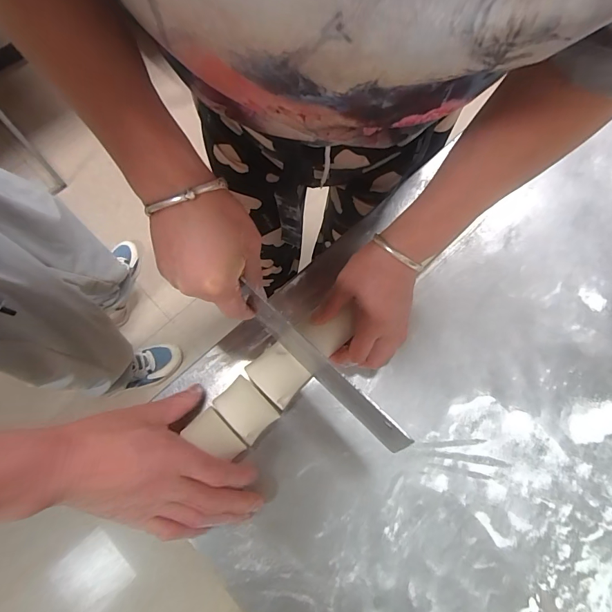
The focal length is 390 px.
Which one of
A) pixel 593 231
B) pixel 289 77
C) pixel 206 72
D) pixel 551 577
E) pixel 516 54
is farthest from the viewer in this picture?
pixel 593 231

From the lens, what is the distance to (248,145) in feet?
1.72

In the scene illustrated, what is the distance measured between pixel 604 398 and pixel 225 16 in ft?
1.58

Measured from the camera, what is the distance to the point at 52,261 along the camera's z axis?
27.25 inches

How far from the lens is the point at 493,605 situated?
0.35 m

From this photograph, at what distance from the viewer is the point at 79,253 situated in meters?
0.79

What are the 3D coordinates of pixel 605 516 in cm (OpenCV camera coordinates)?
(29.1, 20.4, 37.4)

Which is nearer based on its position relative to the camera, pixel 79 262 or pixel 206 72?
pixel 206 72

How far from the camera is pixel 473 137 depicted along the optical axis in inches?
11.88

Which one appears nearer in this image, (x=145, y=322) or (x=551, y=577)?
(x=551, y=577)

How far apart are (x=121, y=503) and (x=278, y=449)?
5.71 inches

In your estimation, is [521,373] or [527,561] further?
[521,373]

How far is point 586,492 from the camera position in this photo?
0.38 m

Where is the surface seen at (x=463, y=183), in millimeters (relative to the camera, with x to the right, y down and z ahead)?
(125, -97, 306)

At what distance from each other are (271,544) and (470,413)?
0.781 feet

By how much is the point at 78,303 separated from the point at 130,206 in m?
0.73

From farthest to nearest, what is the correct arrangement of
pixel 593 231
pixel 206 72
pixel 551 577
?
1. pixel 593 231
2. pixel 551 577
3. pixel 206 72

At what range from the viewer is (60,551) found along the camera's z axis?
1.05 metres

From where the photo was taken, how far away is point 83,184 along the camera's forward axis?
1283 millimetres

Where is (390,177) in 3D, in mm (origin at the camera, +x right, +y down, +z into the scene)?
(119, -180, 542)

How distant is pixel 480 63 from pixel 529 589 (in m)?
0.43

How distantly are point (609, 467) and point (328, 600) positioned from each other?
0.31m

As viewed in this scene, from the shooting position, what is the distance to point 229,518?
1.132 feet
